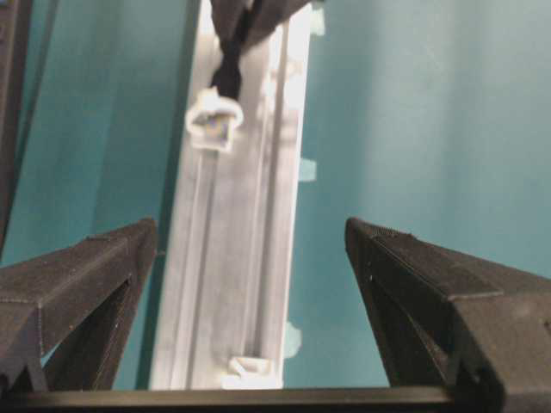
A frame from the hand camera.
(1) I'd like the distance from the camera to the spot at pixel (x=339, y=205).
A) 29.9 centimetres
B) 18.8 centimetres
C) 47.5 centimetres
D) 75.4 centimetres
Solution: A)
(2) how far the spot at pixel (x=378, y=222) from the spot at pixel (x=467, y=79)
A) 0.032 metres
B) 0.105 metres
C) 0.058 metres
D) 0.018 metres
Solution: B)
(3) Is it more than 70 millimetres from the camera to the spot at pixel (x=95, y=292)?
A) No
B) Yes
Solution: B)
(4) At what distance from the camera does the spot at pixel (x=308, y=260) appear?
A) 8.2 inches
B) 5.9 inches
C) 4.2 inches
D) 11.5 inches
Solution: D)
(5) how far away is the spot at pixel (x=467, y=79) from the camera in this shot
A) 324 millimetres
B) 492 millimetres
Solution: A)
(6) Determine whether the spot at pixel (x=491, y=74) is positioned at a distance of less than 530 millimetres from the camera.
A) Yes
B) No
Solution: A)
